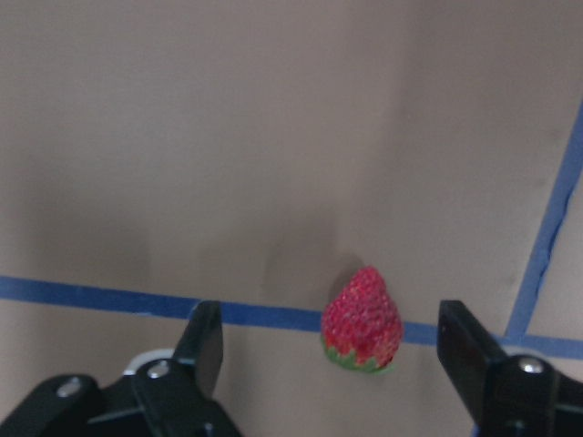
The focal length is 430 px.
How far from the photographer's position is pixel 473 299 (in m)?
0.188

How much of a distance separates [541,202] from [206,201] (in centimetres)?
13.9

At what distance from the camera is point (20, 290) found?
170 mm

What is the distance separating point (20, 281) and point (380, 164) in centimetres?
15.1

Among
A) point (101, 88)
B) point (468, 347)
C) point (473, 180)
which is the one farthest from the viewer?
point (473, 180)

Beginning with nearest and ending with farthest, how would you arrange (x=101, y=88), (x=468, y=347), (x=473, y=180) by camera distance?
(x=468, y=347) < (x=101, y=88) < (x=473, y=180)

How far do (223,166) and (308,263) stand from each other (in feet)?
0.173

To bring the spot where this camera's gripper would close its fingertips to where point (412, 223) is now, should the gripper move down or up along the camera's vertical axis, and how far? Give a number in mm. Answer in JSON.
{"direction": "up", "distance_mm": 36}

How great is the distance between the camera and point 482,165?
17.2 cm

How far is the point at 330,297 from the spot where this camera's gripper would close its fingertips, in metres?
0.024

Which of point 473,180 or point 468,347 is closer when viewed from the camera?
point 468,347

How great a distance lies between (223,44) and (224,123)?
0.028 metres

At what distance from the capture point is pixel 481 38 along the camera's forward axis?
0.159m

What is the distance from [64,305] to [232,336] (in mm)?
70

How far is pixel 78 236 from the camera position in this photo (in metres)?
0.167

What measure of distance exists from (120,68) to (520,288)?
18.6 cm

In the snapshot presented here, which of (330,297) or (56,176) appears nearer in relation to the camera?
(56,176)

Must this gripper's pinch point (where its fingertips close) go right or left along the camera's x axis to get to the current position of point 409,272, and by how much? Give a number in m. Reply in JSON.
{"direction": "right", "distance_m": 0.036}

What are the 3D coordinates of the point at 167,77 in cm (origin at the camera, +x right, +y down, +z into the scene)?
(-4.8, -5.0, 15.4)

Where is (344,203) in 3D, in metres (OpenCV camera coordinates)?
(0.018, -0.005, 0.172)

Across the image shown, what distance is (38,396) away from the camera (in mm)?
95

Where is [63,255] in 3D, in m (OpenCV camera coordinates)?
(-0.093, 0.015, 0.168)

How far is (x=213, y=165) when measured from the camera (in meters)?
0.164

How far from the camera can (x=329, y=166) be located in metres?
0.167

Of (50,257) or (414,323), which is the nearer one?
(50,257)

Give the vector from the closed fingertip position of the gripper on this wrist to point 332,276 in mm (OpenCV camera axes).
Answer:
(3, -14, 20)

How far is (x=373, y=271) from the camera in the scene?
0.568ft
